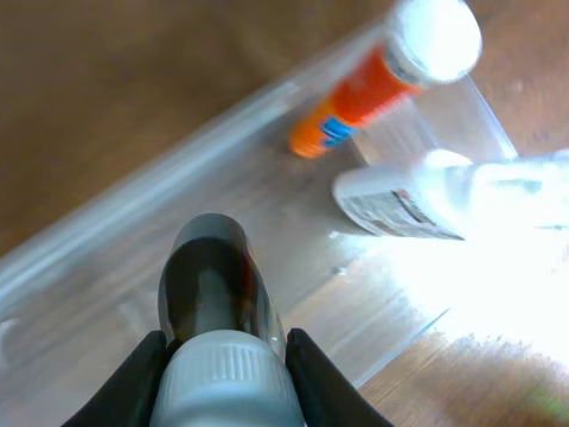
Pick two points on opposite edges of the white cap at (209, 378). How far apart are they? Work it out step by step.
Actual size ≈ 2.4 cm
Opposite edges: (162, 378), (289, 378)
Size in the image = 289 - 162 = 127 px
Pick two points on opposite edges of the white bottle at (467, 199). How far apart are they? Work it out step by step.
Actual size ≈ 4.0 cm
Opposite edges: (467, 159), (467, 239)
Size in the image = 239 - 159 = 80 px
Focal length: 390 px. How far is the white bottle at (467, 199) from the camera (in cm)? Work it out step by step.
Distance from the camera = focal length * actual size / size in the image = 390 * 4.0 / 80 = 19.5 cm
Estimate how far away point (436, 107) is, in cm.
30.4
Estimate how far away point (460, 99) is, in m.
0.308
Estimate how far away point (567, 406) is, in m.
0.308
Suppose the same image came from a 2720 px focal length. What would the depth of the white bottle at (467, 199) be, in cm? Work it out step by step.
Distance from the camera = focal length * actual size / size in the image = 2720 * 4.0 / 80 = 136.0 cm
